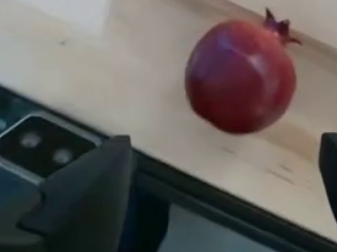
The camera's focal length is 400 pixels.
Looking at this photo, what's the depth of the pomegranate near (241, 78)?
The camera is separated from the pomegranate near (241, 78) by 15.5 cm.
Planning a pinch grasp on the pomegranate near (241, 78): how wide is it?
Width-wise, the pomegranate near (241, 78) comes in at 4.5 cm.
